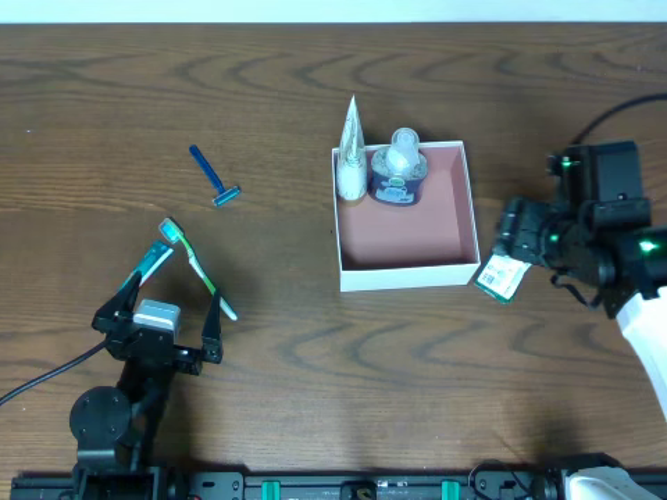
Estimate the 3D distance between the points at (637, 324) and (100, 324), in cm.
53.6
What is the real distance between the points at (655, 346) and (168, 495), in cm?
51.4
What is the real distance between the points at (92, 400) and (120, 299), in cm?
14.3
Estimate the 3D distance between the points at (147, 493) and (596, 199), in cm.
51.0
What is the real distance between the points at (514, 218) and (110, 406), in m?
0.456
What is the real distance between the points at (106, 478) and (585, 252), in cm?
51.3
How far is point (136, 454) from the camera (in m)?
0.654
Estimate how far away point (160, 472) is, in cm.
65.8
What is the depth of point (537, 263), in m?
0.676
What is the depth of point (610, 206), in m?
0.547
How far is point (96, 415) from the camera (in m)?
0.592
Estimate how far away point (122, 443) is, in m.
0.605
